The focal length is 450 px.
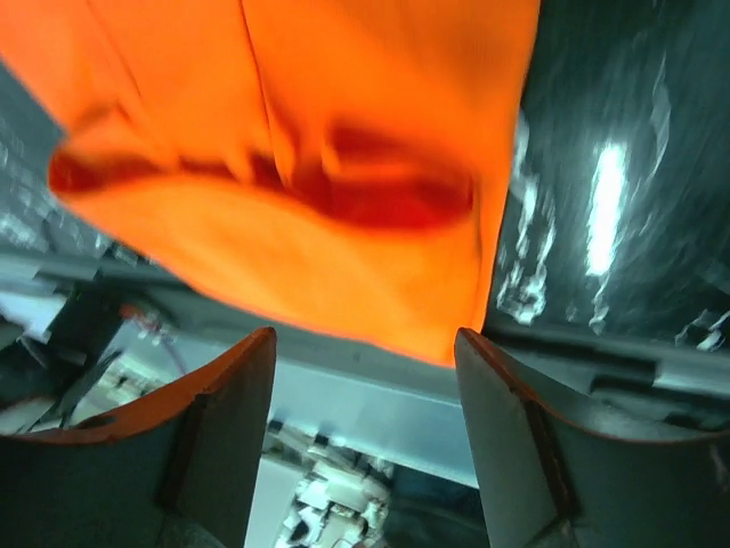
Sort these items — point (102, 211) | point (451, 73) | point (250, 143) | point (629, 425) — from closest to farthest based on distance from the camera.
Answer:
1. point (629, 425)
2. point (451, 73)
3. point (250, 143)
4. point (102, 211)

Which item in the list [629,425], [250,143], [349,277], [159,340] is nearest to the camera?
[629,425]

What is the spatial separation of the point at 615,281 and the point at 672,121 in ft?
0.278

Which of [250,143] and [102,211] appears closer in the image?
[250,143]

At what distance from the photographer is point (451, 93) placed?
5.33 inches

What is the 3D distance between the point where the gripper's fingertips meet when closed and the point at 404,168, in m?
0.064

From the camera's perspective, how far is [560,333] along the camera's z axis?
25.1cm

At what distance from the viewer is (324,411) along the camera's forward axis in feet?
2.105

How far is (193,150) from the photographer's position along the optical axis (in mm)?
203

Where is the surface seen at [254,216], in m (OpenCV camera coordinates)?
(-0.056, -0.031, 0.219)

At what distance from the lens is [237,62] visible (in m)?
0.150

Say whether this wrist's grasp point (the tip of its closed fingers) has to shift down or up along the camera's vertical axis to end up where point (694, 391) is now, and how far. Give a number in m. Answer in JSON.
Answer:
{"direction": "down", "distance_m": 0.044}

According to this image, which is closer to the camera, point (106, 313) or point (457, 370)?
point (457, 370)

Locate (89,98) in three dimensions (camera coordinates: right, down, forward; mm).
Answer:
(-128, -82, 202)

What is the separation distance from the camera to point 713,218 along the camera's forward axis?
152 millimetres

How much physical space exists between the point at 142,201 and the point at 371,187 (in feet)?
0.464

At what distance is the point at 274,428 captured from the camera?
875 mm

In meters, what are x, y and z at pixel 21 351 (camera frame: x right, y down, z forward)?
(-0.344, 0.071, 0.435)

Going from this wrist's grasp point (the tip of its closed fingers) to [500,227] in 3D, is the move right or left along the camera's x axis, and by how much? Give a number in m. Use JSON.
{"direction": "right", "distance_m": 0.054}

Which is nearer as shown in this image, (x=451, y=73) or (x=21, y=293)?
(x=451, y=73)

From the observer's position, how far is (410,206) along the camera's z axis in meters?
0.173

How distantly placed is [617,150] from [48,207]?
1.297 ft

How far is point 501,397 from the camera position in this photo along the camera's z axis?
3.93 inches

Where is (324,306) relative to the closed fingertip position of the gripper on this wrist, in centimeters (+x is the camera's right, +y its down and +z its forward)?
(-2.5, -0.3, 12.0)

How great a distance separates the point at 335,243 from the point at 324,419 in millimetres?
552

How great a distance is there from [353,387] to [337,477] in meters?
0.623

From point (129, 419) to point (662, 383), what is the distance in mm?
279
